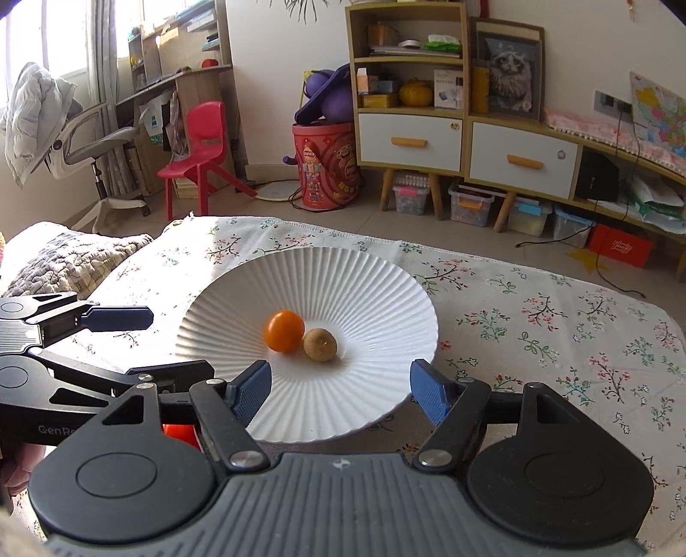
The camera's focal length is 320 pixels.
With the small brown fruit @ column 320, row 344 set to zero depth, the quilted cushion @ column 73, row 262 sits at 10.5 centimetres.
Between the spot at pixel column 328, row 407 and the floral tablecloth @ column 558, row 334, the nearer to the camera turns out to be the spot at pixel column 328, row 407.
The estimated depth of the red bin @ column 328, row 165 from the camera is 113.3 centimetres.
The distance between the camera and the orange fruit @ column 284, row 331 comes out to 24.9 centimetres.
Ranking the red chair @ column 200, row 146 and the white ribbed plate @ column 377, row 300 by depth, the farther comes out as the red chair.
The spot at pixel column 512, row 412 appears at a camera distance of 7.7 centimetres.
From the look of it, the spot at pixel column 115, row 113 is 136.5 centimetres from the camera.
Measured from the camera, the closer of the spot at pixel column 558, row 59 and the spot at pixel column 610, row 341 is the spot at pixel column 610, row 341.
